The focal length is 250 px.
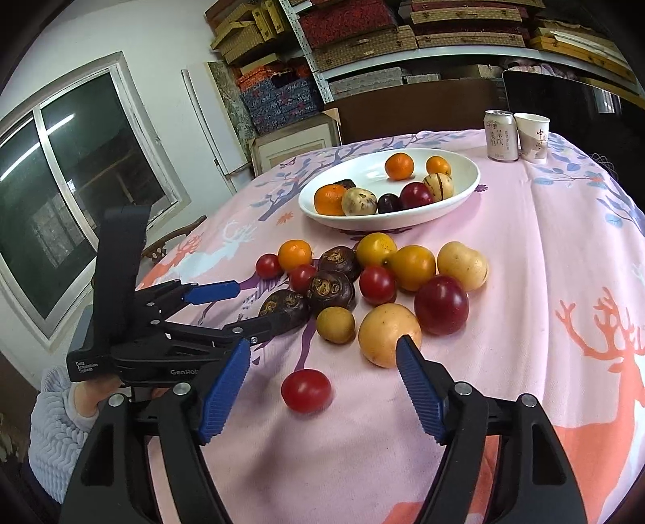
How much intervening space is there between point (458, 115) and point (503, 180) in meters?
0.886

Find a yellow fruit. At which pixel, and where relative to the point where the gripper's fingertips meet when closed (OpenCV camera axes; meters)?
(389, 335), offset (0.039, 0.001, 0.017)

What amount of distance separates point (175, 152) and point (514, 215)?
5.008 feet

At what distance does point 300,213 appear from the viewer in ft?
1.255

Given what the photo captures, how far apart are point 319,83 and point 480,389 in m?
1.450

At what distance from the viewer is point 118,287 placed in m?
0.102

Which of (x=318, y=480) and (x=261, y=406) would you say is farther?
(x=261, y=406)

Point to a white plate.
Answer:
(467, 188)

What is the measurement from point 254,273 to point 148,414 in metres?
0.247

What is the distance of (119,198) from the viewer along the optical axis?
3.942 feet

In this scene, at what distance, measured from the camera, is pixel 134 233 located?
0.103 metres

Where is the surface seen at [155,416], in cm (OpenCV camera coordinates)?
(-5.9, 5.0, 6.1)

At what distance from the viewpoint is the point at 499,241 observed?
199 millimetres

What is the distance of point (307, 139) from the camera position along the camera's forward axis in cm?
123.5

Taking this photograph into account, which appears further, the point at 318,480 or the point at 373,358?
the point at 373,358

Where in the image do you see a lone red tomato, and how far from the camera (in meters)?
[306, 389], 0.141 meters

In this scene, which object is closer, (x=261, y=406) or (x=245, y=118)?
(x=261, y=406)

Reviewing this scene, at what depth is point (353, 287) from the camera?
20.5 cm

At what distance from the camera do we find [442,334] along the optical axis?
150mm

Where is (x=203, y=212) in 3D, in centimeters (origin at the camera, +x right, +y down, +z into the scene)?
(-72.3, -37.8, 133.6)
